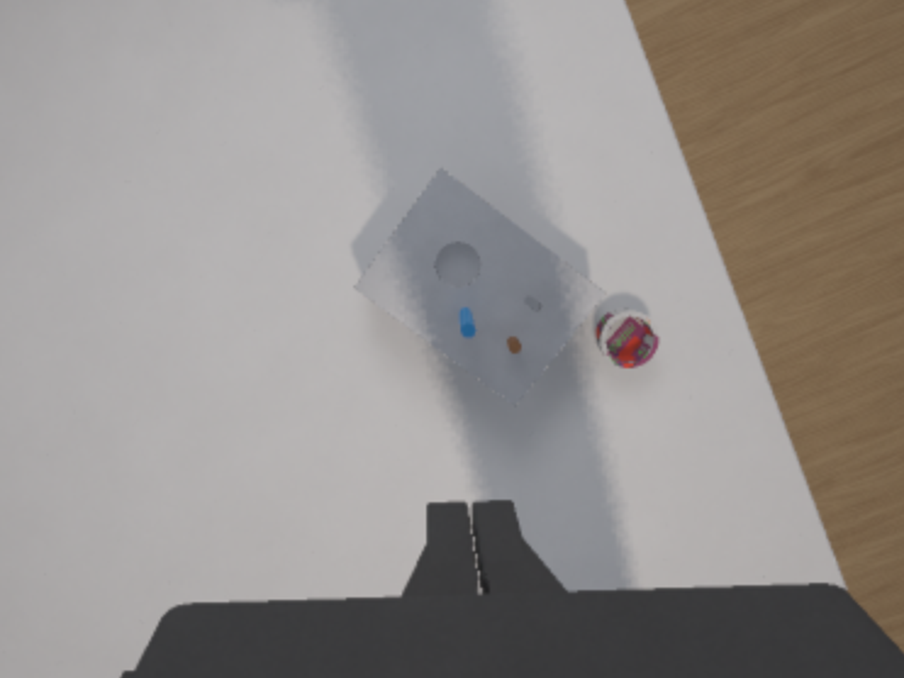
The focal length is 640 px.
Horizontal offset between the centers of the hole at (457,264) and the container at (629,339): 5.1 inches
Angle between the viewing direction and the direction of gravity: 11°
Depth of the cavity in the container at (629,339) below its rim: 0.7 inches
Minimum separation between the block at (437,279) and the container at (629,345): 0.8 inches
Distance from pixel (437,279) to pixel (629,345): 6.0 inches
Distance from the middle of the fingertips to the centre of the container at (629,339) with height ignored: 4.7 inches
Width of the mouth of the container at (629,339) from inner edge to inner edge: 1.3 inches
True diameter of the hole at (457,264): 1.1 inches
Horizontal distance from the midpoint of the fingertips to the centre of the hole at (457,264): 1.4 inches
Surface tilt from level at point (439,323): 0°
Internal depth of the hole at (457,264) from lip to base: 0.3 inches
